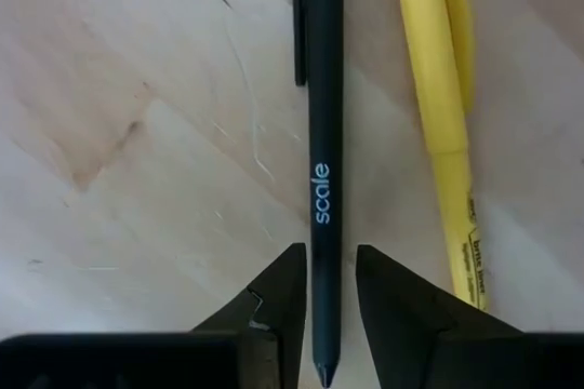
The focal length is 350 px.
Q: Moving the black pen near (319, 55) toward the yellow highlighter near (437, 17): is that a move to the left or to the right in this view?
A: right
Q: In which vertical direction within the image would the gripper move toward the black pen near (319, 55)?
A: up
